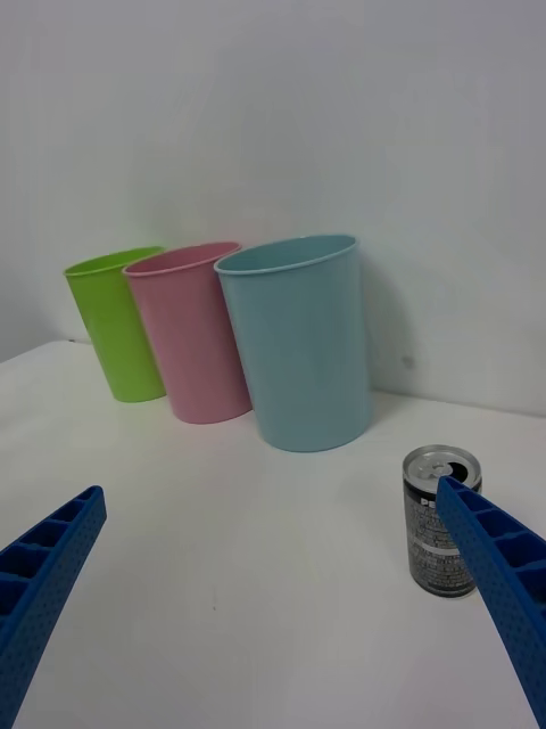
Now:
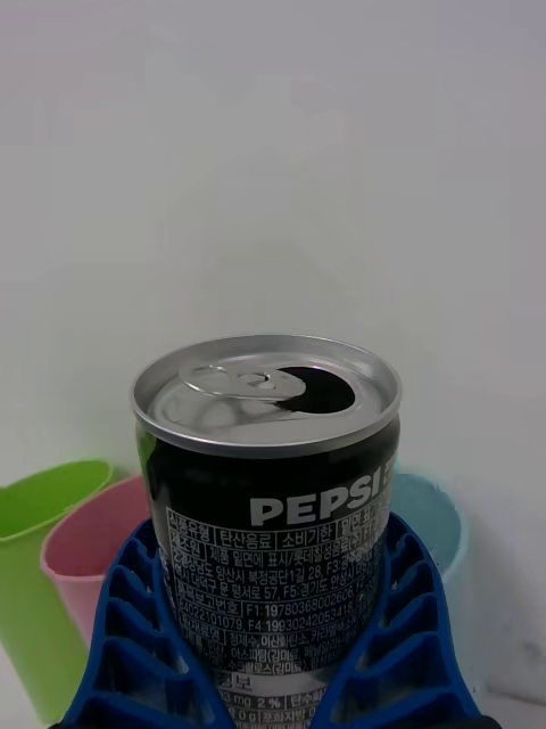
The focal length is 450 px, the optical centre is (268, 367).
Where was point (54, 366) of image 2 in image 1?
[125, 172]
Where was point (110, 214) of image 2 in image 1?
[171, 49]
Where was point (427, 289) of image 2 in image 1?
[364, 108]
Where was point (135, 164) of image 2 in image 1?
[189, 8]
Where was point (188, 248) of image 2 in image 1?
[222, 77]
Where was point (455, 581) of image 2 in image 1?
[336, 258]
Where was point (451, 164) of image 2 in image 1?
[383, 17]
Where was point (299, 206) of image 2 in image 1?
[293, 46]
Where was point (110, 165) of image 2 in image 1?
[172, 8]
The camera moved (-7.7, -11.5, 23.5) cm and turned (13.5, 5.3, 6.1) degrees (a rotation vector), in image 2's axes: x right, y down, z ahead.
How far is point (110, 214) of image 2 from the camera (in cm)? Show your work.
Same point in image 1: (171, 49)
Lens distortion: too large to triangulate
Depth by eye ≈ 42.4 cm
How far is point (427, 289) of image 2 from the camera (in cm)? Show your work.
Same point in image 1: (364, 108)
Lens distortion: small
With the camera's turn undone = (364, 108) rotated by (-13.5, -5.3, -6.1) degrees = (294, 231)
Shift in x = 294 − 427 = -133 px
Pixels from centre = 294 − 268 = 26 px
Depth = (focal length × move right − pixels from centre × move ahead) ÷ shift = (450 × (-7.7) − 26 × 23.5) ÷ (-133) = (-3465 − 611) ÷ (-133) = -4076 ÷ (-133) = 30.6 cm
